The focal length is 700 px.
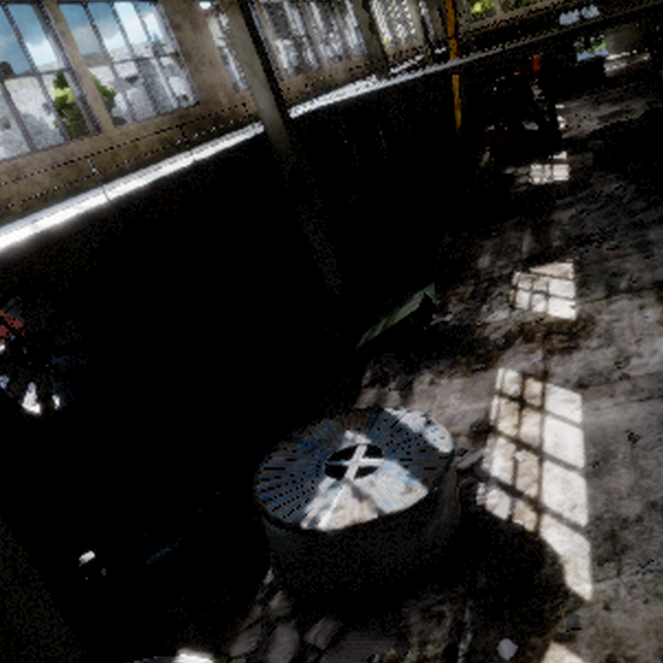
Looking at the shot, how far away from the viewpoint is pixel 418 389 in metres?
10.9

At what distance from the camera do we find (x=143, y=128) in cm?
1604

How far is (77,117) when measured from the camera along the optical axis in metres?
40.6

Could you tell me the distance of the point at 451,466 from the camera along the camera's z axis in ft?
23.6

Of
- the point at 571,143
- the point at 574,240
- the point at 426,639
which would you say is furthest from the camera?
the point at 571,143

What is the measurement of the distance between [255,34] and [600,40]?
61.2 m

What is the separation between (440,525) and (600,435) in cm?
232

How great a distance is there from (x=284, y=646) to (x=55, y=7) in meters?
12.6

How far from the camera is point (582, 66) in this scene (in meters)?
21.9

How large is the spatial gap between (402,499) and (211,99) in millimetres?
14676

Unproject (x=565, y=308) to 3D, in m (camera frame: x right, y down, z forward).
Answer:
(3.99, -0.39, 11.44)

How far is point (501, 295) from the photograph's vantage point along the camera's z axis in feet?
42.7

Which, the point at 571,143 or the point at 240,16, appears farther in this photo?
the point at 571,143

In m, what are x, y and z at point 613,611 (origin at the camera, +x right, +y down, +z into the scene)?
(2.40, 2.35, 5.86)

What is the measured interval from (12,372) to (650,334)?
10.0 m

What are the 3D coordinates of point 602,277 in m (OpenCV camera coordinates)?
(4.91, -0.97, 11.99)

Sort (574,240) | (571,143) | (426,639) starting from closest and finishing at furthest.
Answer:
(426,639)
(574,240)
(571,143)

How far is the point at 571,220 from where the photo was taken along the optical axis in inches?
611

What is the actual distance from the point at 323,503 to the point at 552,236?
10094 millimetres

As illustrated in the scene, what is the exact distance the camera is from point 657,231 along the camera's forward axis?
13.0m

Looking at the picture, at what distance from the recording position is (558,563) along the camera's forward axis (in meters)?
6.60

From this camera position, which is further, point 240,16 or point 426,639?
point 240,16
